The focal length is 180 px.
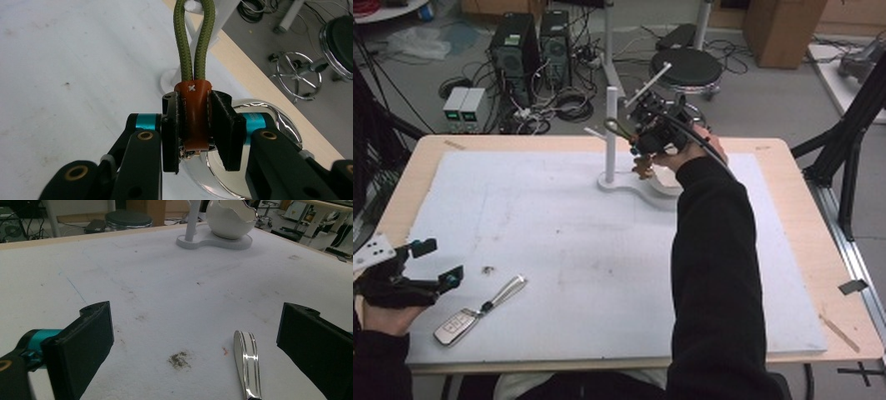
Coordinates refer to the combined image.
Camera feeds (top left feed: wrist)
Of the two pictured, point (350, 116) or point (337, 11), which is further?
point (337, 11)

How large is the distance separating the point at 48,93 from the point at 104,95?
0.268ft

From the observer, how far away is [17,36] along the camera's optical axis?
0.292 m

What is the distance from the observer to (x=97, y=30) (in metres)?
0.327

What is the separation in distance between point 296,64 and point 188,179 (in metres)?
1.252

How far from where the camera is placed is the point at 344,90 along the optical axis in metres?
1.323

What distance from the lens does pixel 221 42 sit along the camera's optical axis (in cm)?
40.2

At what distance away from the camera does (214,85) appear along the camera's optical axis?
0.348m

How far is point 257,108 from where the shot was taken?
233 millimetres

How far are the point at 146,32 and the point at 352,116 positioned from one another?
1.606 meters

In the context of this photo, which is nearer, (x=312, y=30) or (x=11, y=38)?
(x=11, y=38)

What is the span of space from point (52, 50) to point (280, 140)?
0.350m

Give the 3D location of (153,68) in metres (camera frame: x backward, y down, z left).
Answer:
(-0.329, -0.056, 0.043)

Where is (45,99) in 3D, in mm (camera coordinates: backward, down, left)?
(-274, -1, 200)

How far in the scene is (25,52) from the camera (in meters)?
0.288

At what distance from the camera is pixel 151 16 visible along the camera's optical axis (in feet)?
1.190

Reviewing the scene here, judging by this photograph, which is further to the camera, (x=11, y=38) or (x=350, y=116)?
(x=350, y=116)
